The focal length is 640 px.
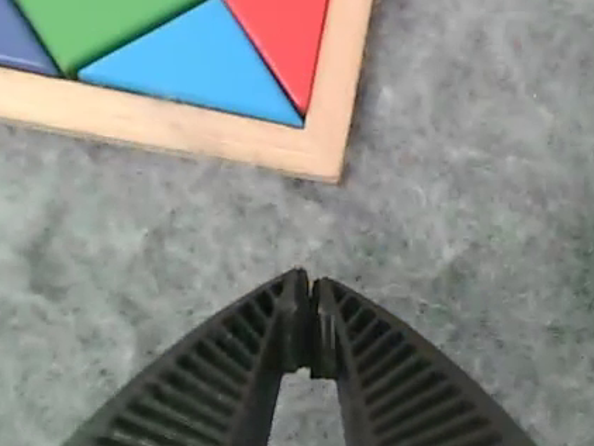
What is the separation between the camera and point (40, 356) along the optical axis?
0.14 meters

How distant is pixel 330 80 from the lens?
0.456 feet

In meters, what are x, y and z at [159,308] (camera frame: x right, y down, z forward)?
(-0.029, 0.018, 0.142)

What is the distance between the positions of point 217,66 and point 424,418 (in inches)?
3.33

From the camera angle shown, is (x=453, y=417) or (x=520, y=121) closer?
(x=453, y=417)

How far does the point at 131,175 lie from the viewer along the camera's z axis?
0.14 meters

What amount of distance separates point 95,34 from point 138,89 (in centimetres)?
1.5

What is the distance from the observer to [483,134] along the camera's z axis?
149 mm

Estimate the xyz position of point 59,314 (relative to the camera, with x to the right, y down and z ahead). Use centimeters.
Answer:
(-5.0, 1.9, 14.1)

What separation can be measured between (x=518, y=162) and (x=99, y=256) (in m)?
0.10

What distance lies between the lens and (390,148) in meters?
0.15

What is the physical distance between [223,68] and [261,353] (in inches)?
2.52

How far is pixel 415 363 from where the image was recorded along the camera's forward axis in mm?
101

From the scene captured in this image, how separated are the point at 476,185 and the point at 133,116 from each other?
0.08 metres

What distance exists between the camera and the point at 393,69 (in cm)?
14.9

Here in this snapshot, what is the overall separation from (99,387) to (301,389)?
0.04 metres

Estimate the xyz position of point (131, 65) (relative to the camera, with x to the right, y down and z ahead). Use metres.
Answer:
(-0.035, -0.033, 0.136)

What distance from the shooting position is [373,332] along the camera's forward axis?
0.364 feet

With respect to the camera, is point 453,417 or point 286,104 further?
point 286,104

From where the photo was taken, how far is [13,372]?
0.14 meters

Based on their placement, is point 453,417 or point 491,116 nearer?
point 453,417
